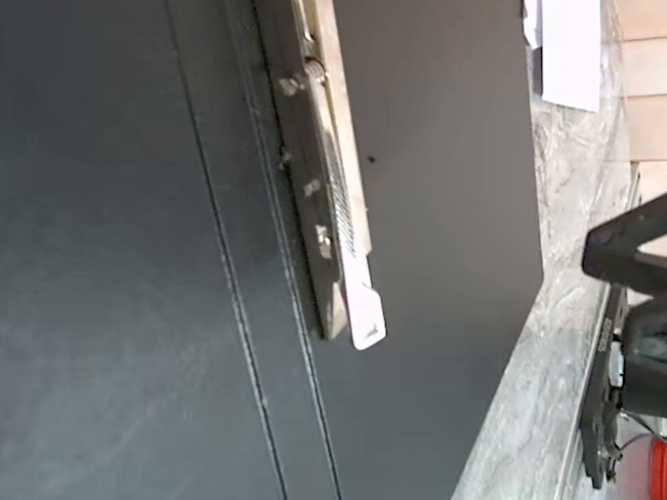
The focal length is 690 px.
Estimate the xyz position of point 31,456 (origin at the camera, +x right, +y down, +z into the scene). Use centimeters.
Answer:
(-4.7, 2.9, 11.5)

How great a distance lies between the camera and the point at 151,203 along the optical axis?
133mm

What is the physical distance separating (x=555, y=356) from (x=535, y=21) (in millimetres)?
197

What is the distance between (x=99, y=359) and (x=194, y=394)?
0.087ft

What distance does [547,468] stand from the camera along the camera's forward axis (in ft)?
1.393

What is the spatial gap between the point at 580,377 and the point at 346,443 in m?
0.355

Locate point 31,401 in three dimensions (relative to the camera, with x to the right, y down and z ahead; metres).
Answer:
(-0.047, 0.021, 0.114)

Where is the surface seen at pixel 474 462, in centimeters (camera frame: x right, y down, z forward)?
(6.2, 8.5, 30.6)

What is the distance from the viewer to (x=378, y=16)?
206 mm

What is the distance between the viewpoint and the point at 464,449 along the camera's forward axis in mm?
288

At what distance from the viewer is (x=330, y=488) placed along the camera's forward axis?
7.70 inches

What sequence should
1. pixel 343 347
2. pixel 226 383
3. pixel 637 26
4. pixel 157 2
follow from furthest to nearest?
pixel 637 26, pixel 343 347, pixel 226 383, pixel 157 2

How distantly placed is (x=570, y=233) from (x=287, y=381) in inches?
13.80

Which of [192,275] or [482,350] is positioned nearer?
[192,275]

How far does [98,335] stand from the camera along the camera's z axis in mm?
125

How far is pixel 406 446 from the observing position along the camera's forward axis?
238 millimetres

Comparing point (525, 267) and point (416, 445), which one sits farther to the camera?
point (525, 267)

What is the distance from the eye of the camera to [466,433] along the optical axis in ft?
0.954

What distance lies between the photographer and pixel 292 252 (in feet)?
0.569

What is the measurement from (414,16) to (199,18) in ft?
0.364

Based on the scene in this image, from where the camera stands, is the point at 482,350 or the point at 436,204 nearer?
the point at 436,204

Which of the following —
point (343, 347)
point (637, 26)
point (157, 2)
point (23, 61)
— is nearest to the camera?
point (23, 61)

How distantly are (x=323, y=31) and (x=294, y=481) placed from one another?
0.345 ft
